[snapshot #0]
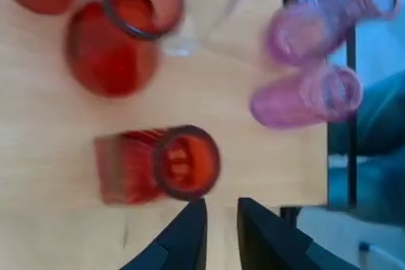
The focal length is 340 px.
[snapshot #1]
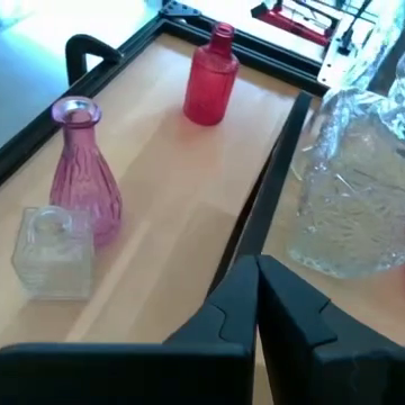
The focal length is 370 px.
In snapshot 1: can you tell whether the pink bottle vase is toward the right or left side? left
